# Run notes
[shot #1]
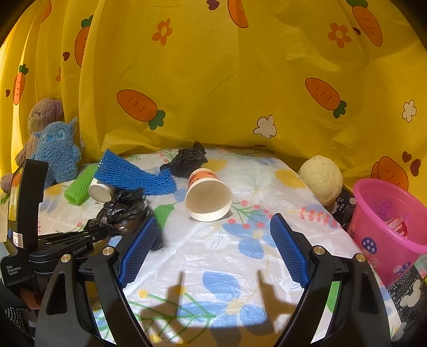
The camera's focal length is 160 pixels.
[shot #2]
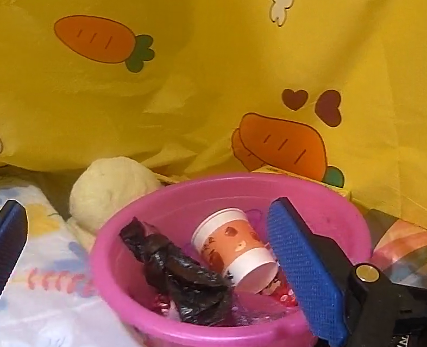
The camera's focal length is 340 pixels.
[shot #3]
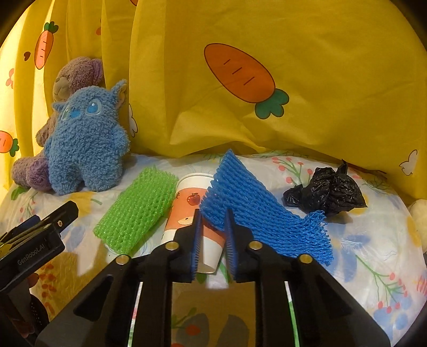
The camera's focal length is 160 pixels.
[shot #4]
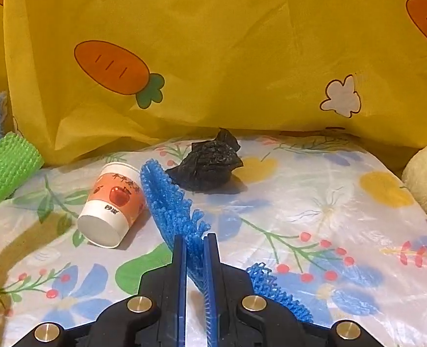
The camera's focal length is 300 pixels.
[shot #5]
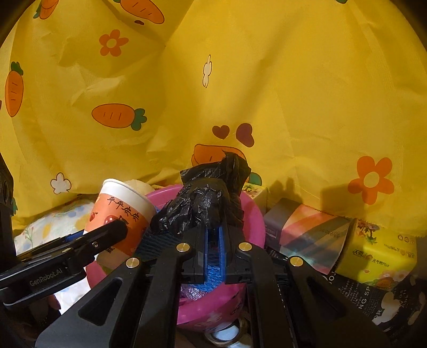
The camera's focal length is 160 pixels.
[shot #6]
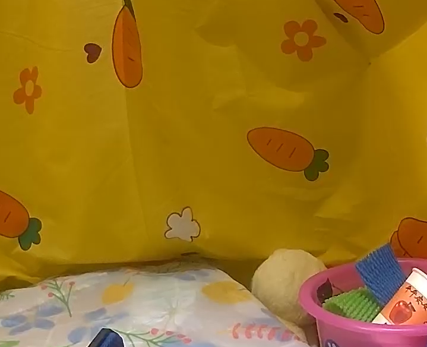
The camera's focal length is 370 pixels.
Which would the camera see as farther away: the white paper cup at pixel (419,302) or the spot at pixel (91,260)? That would be the spot at pixel (91,260).
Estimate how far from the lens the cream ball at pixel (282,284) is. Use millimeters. The cream ball at pixel (282,284) sits about 582 mm away.
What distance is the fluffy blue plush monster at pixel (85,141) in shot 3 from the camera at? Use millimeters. Roughly 204 mm from the viewpoint.
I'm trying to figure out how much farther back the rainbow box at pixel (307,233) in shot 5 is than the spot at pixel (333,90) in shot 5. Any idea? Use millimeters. Around 59 mm deeper.
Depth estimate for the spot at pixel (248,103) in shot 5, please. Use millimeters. 273 mm from the camera.
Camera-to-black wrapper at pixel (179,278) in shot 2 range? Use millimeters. The camera is 284 mm from the black wrapper at pixel (179,278) in shot 2.
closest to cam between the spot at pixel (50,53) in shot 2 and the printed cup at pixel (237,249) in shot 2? Going with the printed cup at pixel (237,249) in shot 2.
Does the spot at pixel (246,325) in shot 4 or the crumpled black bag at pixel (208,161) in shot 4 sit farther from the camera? The crumpled black bag at pixel (208,161) in shot 4 is further.
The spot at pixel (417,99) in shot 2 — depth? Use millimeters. The spot at pixel (417,99) in shot 2 sits about 327 mm away.
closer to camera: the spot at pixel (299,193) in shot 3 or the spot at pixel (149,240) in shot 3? The closer one is the spot at pixel (149,240) in shot 3.
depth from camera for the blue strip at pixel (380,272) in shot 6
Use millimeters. Roughly 380 mm from the viewpoint.
